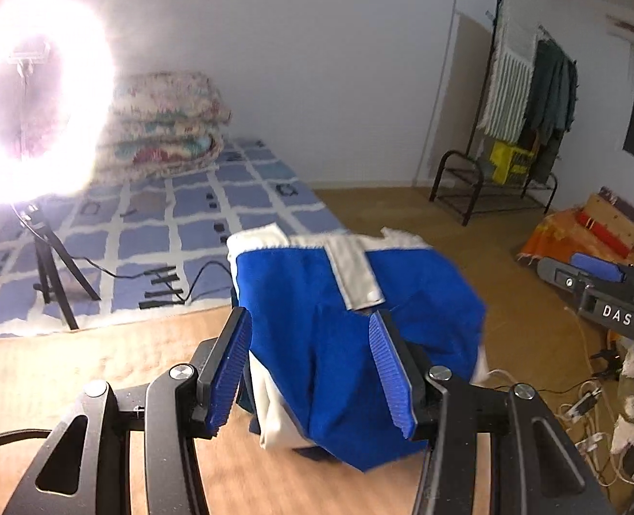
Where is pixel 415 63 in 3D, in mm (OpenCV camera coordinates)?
(596, -1137, 1415)

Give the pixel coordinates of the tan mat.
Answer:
[65, 370]

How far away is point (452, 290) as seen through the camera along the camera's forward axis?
0.373 metres

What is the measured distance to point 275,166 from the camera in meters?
1.049

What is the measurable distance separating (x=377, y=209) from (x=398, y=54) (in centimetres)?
91.6

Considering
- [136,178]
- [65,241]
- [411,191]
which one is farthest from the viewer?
[411,191]

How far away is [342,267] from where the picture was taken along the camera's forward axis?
1.235 ft

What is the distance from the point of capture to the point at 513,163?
63.16 inches

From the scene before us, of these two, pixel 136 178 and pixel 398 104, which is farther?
pixel 398 104

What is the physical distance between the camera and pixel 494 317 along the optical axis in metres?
0.991

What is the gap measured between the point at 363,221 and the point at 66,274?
124.8cm

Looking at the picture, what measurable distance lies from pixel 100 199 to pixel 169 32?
798 mm

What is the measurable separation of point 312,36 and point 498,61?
1.046 m

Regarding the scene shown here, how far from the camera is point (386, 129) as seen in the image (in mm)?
1623

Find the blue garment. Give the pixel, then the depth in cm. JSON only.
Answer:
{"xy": [346, 322], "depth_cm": 31.7}

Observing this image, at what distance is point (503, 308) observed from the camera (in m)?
1.039

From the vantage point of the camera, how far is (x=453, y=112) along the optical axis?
5.703 feet

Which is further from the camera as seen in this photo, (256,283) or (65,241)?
(65,241)

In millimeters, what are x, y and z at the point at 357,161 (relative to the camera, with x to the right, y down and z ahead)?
(243, -562, 1681)
